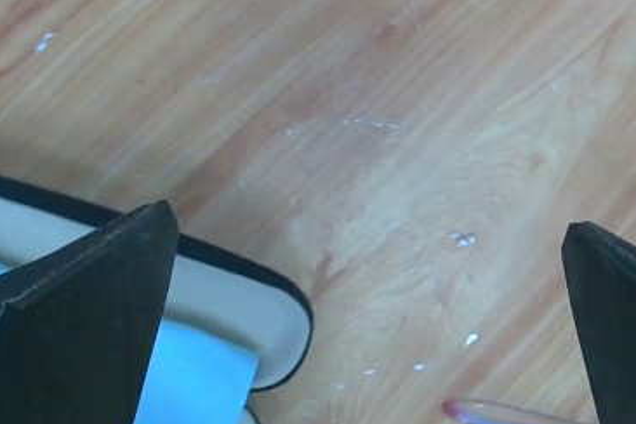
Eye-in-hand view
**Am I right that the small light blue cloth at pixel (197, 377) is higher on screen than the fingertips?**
No.

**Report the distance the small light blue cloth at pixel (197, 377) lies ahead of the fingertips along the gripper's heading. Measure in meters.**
About 0.013 meters, forward only.

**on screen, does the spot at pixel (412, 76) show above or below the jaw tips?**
The spot at pixel (412, 76) appears above the jaw tips in the photo.

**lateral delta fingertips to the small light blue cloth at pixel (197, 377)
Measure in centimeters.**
For the small light blue cloth at pixel (197, 377): 6.5 centimeters to the left.

